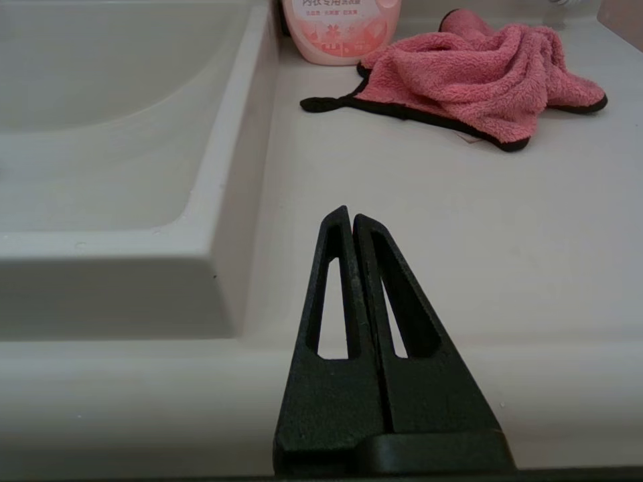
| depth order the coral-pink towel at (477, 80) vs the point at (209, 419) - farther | The coral-pink towel at (477, 80) |
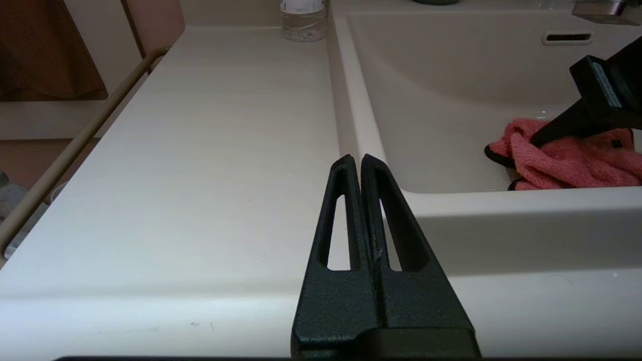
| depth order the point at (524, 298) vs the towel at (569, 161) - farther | The towel at (569, 161) |
